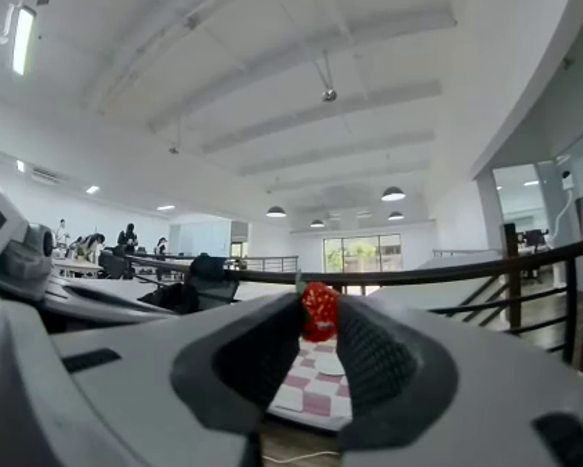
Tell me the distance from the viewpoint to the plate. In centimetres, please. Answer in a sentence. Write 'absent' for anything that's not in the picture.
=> It's roughly 73 cm from the lens.
